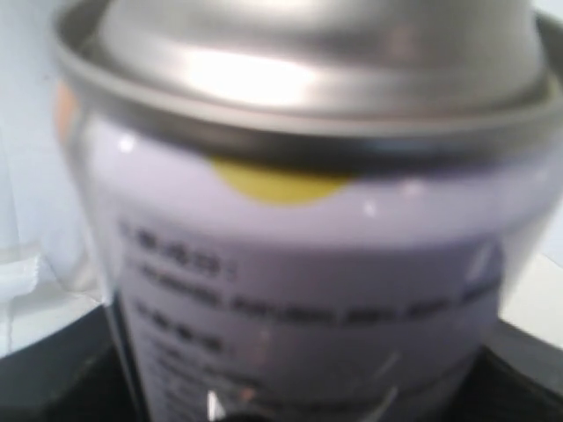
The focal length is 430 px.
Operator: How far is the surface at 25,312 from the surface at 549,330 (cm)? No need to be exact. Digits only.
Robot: 67
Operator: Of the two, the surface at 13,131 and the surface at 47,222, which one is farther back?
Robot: surface at 47,222
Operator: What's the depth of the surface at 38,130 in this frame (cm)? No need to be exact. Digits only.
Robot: 52
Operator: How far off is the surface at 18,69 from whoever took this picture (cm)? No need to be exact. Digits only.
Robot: 47
